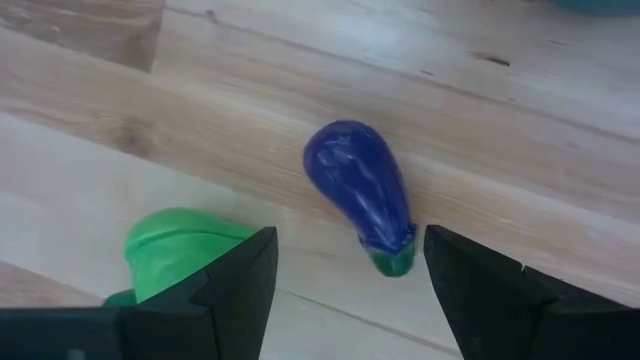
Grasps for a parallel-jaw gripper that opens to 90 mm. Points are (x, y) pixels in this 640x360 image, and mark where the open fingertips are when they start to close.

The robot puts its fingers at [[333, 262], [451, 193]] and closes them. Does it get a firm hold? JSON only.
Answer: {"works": true}

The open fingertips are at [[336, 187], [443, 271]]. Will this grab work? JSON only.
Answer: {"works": false, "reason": "finger_hits_object"}

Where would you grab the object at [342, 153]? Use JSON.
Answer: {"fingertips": [[325, 224], [423, 157]]}

